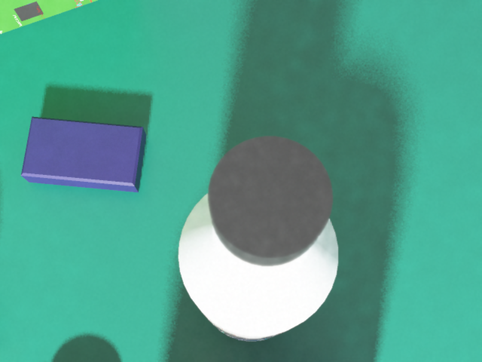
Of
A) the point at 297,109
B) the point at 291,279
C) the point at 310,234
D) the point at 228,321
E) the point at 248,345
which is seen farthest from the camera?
the point at 297,109

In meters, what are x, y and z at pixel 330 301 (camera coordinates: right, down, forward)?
(0.052, 0.069, 0.381)

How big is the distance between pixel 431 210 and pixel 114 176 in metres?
0.187

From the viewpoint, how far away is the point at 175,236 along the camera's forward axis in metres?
0.390

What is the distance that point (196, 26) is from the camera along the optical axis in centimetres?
42.4

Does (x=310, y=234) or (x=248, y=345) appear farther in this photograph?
(x=248, y=345)

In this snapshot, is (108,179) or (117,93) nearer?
(108,179)

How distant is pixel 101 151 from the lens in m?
0.384

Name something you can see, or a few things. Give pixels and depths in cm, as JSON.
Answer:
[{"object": "bottle", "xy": [265, 232], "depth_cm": 15.7}]

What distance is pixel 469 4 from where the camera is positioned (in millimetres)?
429

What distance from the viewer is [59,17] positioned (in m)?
0.425

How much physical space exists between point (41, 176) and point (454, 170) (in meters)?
0.244

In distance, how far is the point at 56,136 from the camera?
0.386 meters

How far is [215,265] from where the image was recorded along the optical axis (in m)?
0.214

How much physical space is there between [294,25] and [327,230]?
0.222 m

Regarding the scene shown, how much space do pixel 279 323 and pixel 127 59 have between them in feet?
0.781

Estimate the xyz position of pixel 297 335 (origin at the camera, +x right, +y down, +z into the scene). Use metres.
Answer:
(0.032, 0.088, 0.376)

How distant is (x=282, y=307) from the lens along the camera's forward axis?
22.4 centimetres
